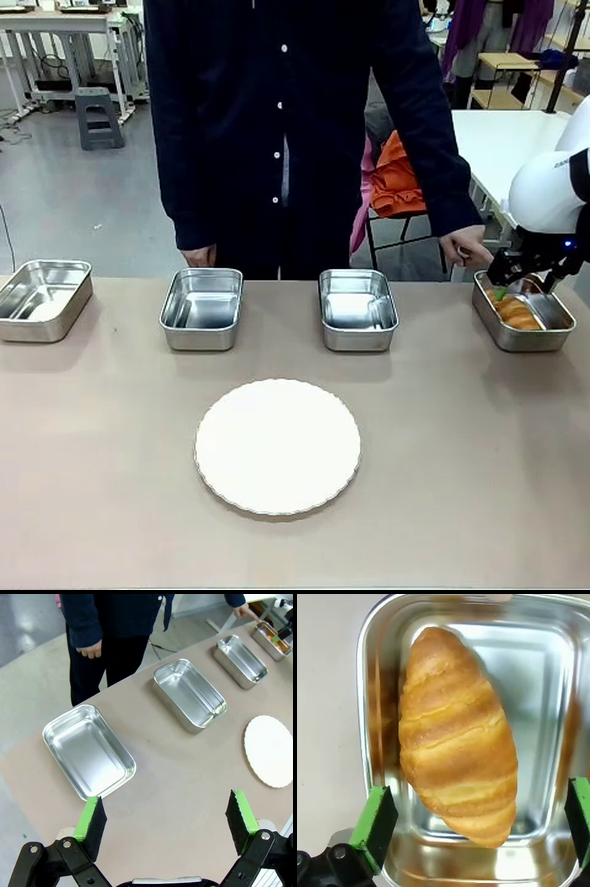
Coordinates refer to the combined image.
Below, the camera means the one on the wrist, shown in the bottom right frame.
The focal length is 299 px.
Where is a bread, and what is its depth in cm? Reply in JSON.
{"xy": [455, 736], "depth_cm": 15.3}
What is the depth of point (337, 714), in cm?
19.0
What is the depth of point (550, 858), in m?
0.198
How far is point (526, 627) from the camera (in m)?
0.172
